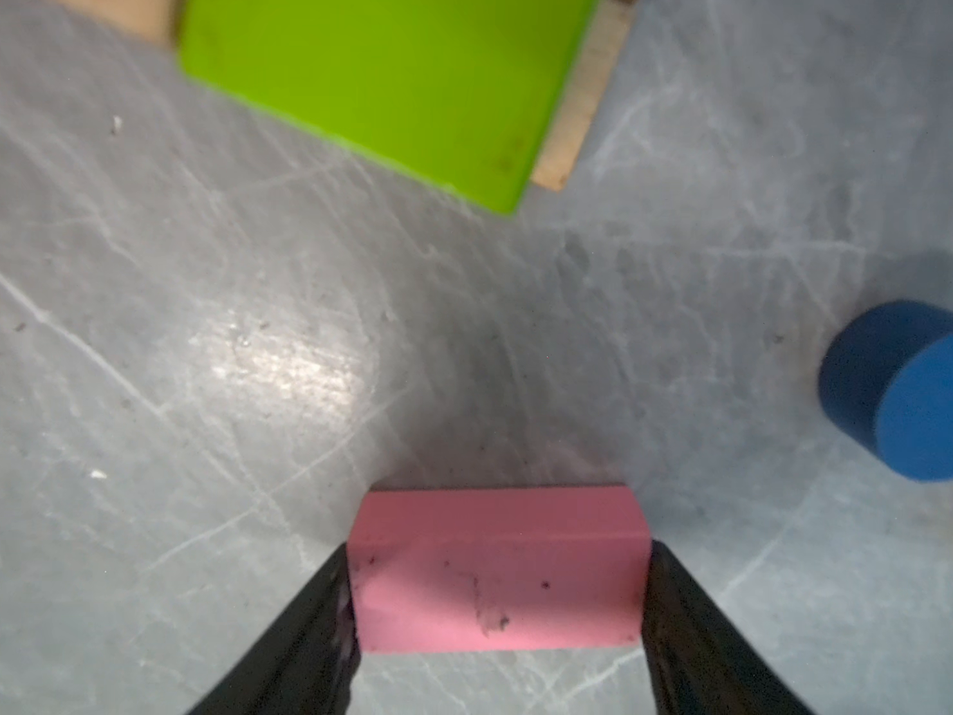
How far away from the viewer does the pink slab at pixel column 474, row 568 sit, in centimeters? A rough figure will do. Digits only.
9

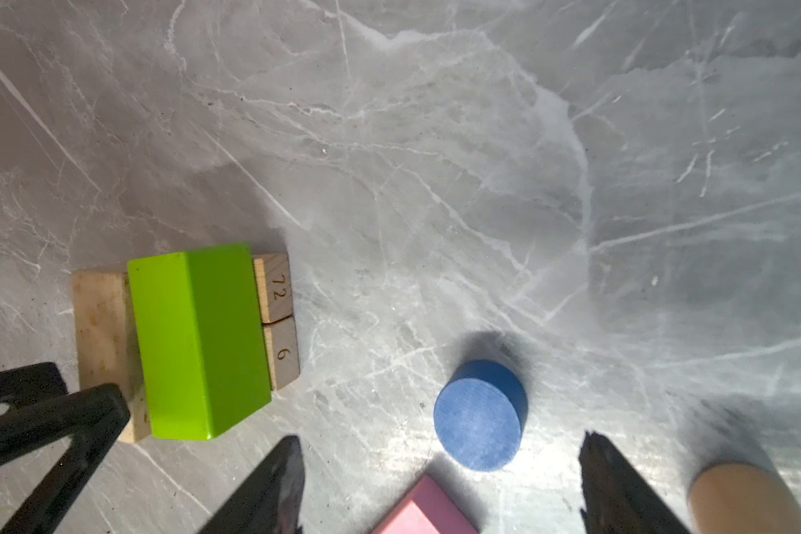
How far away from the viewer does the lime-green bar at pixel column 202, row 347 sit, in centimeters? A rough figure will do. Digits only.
14

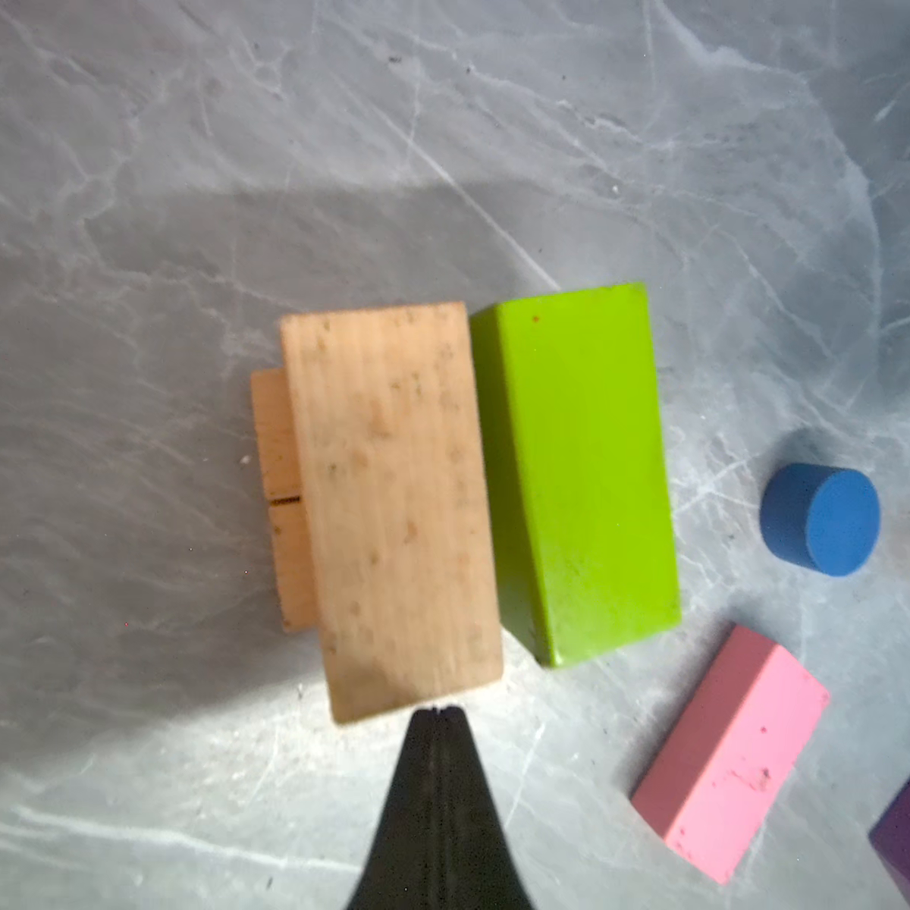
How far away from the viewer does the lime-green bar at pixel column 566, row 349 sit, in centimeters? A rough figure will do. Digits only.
9

